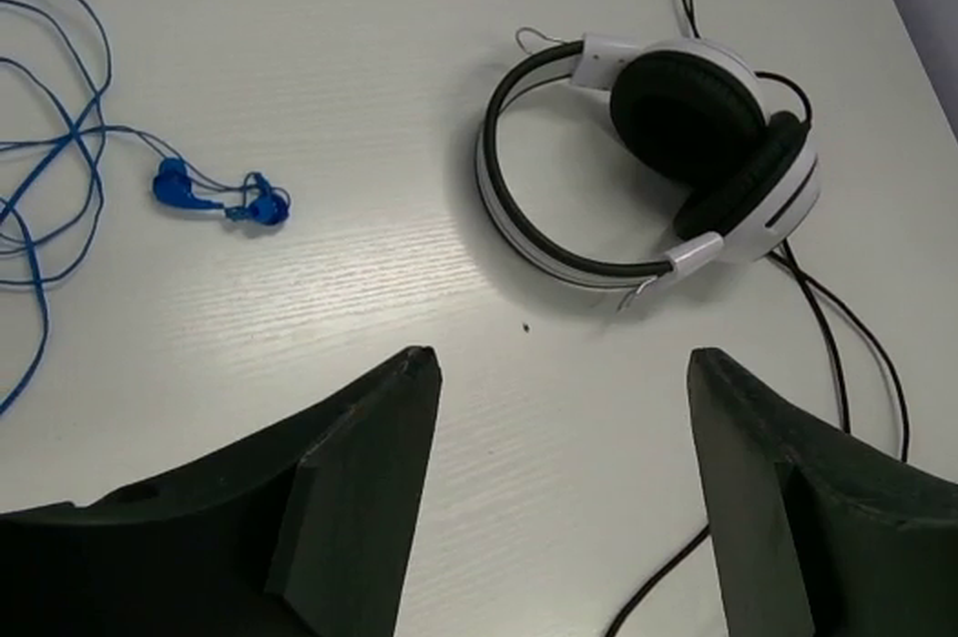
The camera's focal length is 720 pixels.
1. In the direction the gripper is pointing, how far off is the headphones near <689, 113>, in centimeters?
26.8 cm
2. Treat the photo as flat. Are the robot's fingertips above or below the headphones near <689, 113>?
below
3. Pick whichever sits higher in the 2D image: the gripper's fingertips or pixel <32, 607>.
the gripper's fingertips
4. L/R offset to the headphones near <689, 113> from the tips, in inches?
2.7 in to the right
